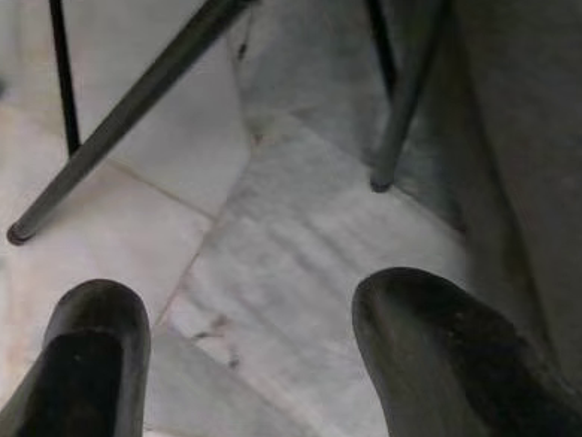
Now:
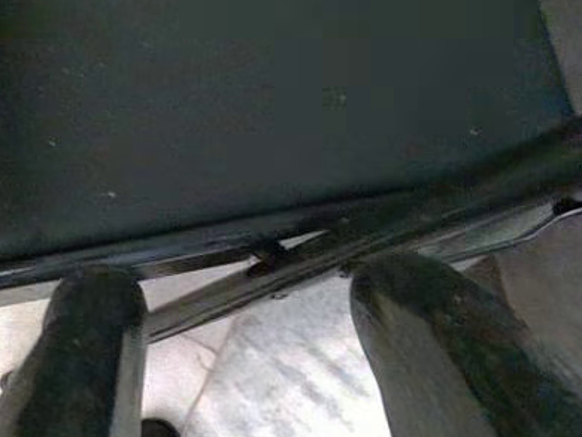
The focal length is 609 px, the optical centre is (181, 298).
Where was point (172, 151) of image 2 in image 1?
out of view
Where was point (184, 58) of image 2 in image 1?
out of view
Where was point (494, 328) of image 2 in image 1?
on the gripper
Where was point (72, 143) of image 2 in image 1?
out of view
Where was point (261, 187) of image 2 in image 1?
out of view
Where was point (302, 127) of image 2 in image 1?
out of view
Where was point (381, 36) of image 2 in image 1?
out of view
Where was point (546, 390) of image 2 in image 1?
on the gripper
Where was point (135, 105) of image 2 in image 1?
out of view
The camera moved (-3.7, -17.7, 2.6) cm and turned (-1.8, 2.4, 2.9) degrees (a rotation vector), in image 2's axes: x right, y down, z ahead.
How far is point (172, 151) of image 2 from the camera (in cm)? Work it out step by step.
In image 1: out of view, so can't triangulate
Estimated depth ≈ 29.0 cm
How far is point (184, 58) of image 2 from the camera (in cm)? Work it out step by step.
In image 1: out of view, so can't triangulate
Estimated depth ≈ 29.8 cm
